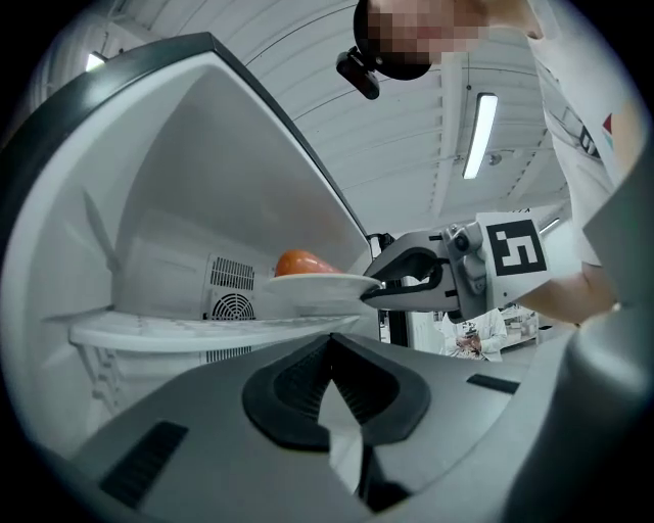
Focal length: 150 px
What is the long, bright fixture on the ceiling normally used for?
Lighting the room
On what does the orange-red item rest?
A white plate
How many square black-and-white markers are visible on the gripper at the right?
There is one square black-and-white marker visible.
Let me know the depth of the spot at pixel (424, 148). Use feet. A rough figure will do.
It's about 5 ft away.
